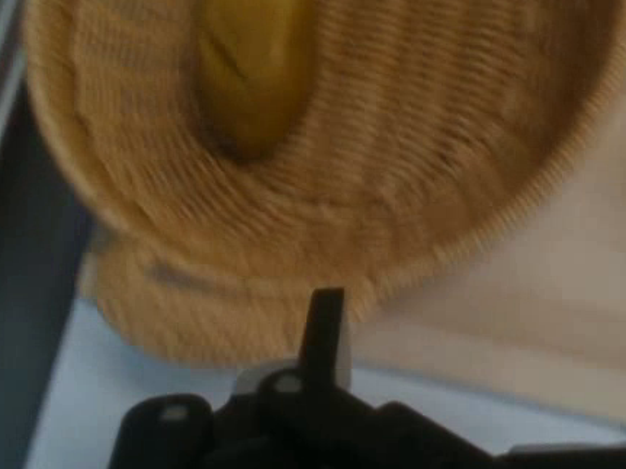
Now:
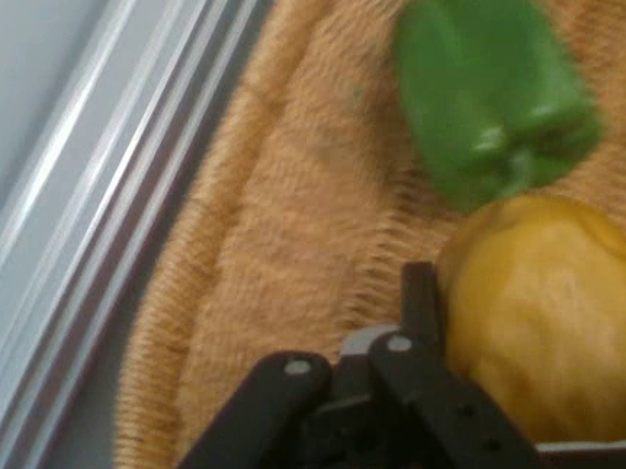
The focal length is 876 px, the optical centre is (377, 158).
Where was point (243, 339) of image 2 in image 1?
[118, 25]
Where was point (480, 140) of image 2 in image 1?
out of view
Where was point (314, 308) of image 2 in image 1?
[171, 3]
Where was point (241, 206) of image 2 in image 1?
out of view
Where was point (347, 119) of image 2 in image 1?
out of view
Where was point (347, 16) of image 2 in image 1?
out of view
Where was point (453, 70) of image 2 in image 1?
out of view
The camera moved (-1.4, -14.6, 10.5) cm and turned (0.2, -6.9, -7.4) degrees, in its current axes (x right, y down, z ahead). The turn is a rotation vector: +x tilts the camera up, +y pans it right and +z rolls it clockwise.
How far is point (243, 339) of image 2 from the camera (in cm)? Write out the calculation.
Match in image 1: (118, 25)
Lens distortion: small
With the camera's turn undone = (118, 25) rotated by (-0.2, 6.9, 7.4) degrees = (247, 7)
Disparity in y = 7 - 339 = -332 px
Pixels from centre = 7 - 158 = -151 px
Depth = (focal length · move down - pixels from centre · move ahead) / disparity = (876 · (-14.6) - (-151) · 10.5) / (-332) = (-12789.6 - (-1585.5)) / (-332) = -11204.1 / (-332) = 33.7 cm
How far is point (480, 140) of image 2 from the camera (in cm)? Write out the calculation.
Match in image 1: out of view, so can't triangulate
Depth by eye ≈ 29.8 cm
